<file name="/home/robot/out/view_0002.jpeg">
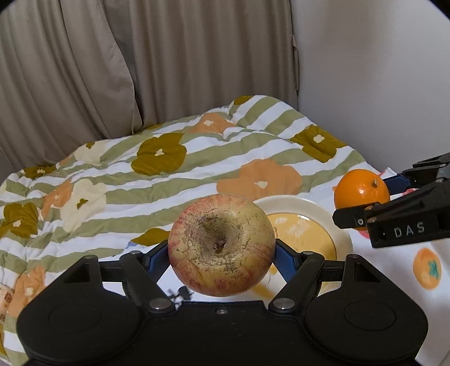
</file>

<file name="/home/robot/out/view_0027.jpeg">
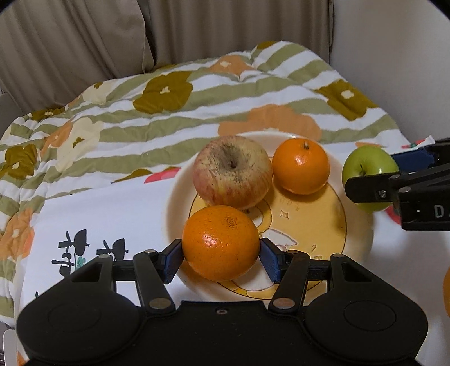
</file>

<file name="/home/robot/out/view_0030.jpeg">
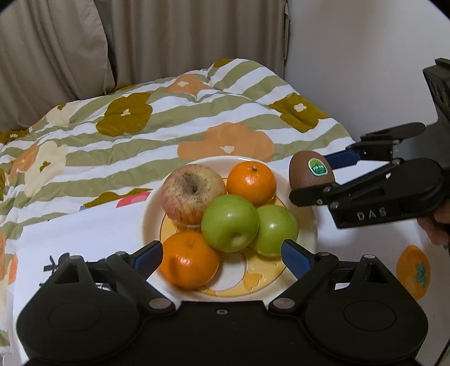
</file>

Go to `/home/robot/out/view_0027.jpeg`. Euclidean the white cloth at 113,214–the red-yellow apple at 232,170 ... 7 inches
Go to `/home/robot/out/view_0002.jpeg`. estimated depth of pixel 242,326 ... 2 inches
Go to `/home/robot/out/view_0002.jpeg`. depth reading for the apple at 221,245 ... 5 inches
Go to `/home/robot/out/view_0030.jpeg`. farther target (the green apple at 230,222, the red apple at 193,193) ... the red apple
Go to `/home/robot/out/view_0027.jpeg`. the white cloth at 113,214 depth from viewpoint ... 9 inches
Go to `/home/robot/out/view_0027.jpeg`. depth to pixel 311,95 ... 23 inches
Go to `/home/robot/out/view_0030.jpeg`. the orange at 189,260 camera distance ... 7 inches
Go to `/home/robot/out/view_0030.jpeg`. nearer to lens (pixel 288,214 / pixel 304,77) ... pixel 288,214
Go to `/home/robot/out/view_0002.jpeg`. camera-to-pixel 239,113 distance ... 42 inches
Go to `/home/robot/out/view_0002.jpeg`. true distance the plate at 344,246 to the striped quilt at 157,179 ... 27 inches
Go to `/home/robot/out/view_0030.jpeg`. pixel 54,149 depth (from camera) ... 25 inches
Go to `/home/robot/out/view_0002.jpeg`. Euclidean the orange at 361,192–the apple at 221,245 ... 5 inches
